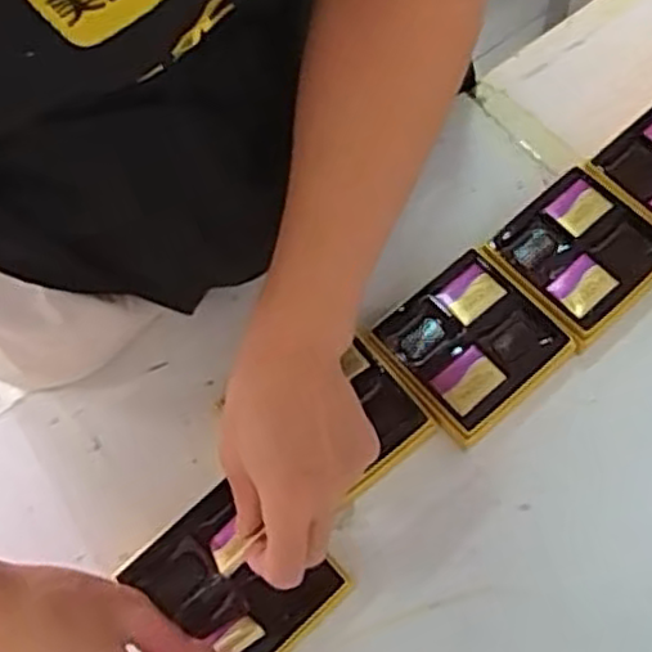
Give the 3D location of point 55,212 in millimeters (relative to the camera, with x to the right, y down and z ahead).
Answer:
(-123, -52, 401)

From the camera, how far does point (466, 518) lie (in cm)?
50.9

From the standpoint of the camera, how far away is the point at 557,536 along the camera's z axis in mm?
499

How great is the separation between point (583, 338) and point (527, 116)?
7.99 inches

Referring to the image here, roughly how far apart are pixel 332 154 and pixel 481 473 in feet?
0.820

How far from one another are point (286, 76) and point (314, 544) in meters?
0.226

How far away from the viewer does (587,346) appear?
530 millimetres

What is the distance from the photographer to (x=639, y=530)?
1.619 feet

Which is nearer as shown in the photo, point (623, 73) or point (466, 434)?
point (466, 434)

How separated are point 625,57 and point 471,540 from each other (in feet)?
1.399

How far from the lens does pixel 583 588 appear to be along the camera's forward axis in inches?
19.13

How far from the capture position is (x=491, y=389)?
0.514 meters

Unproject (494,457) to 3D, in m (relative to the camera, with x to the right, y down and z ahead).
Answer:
(0.107, 0.083, 0.519)

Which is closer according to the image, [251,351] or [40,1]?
[40,1]

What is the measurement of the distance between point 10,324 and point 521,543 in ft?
1.056

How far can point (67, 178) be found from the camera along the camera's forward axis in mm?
386

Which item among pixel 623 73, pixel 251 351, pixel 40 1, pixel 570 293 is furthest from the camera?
pixel 623 73

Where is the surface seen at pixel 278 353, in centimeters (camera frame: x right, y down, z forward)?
(-2.2, 1.3, 40.3)

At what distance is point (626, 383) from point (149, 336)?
31.8 cm

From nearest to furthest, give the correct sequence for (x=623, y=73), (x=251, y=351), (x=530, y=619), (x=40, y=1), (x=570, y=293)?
(x=40, y=1)
(x=251, y=351)
(x=530, y=619)
(x=570, y=293)
(x=623, y=73)

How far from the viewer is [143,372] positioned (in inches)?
22.28

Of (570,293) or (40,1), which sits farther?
(570,293)

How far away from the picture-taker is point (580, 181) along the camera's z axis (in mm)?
560
